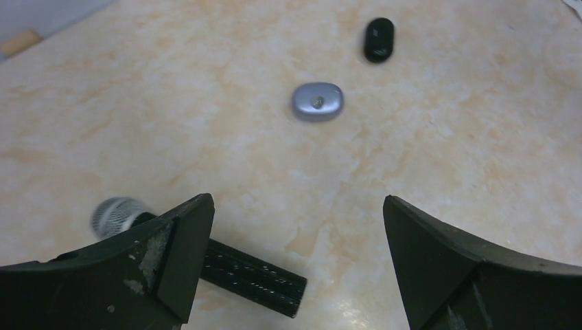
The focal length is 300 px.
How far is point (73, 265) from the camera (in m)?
0.06
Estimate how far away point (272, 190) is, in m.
0.34
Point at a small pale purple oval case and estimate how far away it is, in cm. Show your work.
Location: (318, 96)
Endpoints: (292, 102), (343, 102)
Apparent span = 343 − 292 = 51 px
Physical span ≈ 6.1 cm
Depth = focal length × physical span / apparent span = 300 × 6.1 / 51 = 35.9 cm
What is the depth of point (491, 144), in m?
0.35
